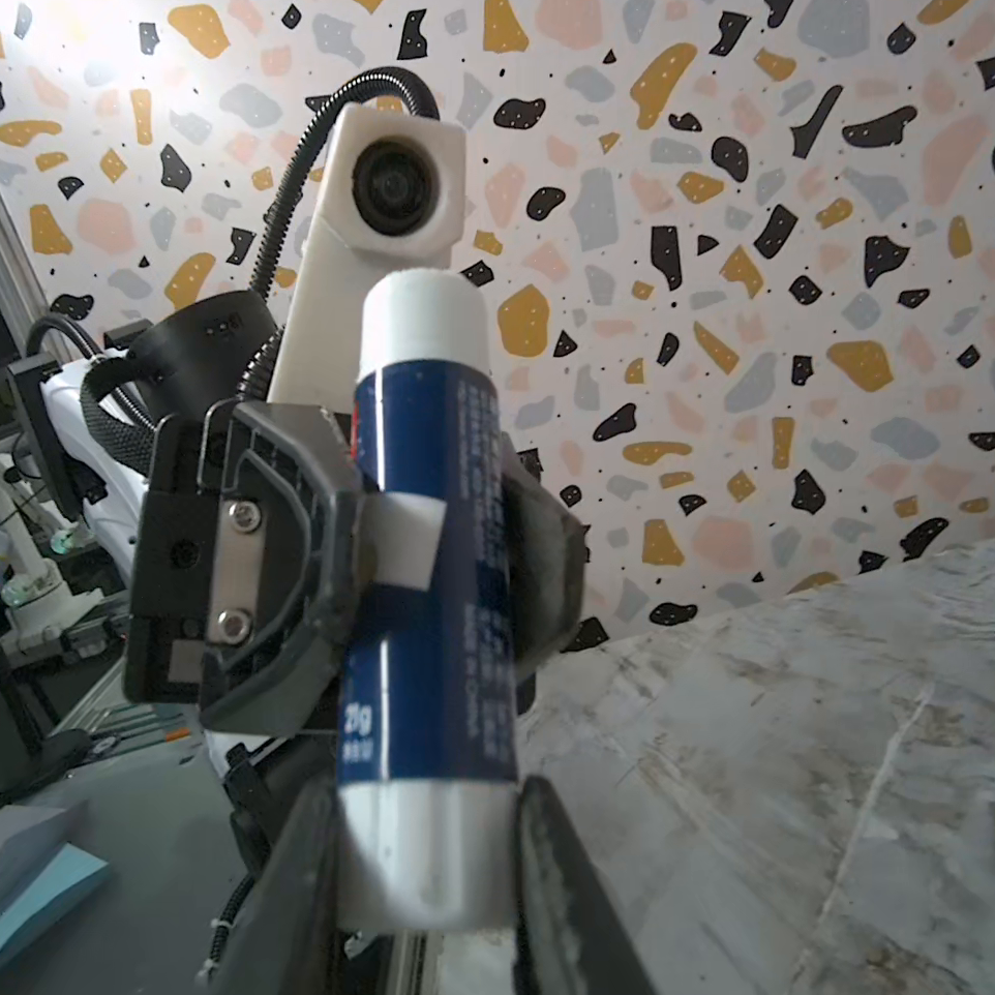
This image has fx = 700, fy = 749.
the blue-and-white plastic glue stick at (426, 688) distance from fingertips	0.018 m
